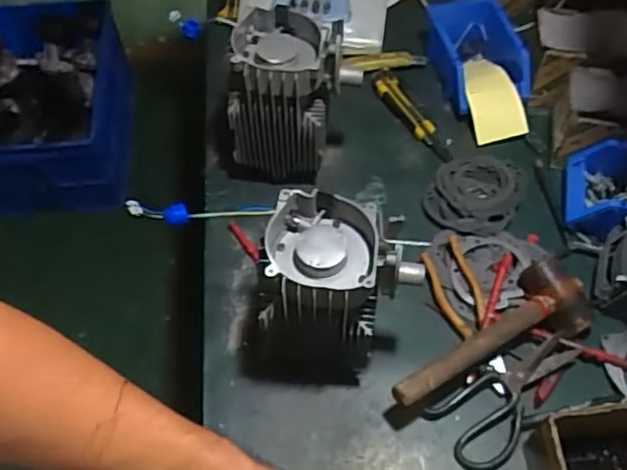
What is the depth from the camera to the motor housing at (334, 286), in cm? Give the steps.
Edges: (327, 192), (327, 383)
True span across the line of sight ≈ 21.1 cm
Span in the image = 383 − 192 = 191 px
Focal length ≈ 630 px
Distance = focal length × true span ÷ span in the image = 630 × 21.1 ÷ 191 = 69.6 cm
